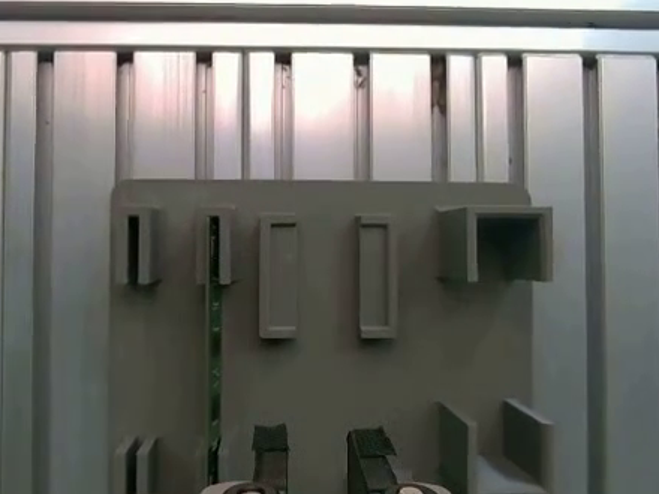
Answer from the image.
(1) distance from camera to the ram at (214, 367)?
Solution: Roughly 27.7 cm from the viewpoint.
(2) Checking: how far is the spot at (327, 325) from my camera right now?
Solution: Close to 29.0 cm.
(3) Can you tell how far the spot at (556, 380) is from the camera?
Solution: The camera is 31.1 cm from the spot at (556, 380).
(4) I want to know how far the spot at (533, 445) is from the camera.
Solution: 27.2 cm, roughly.
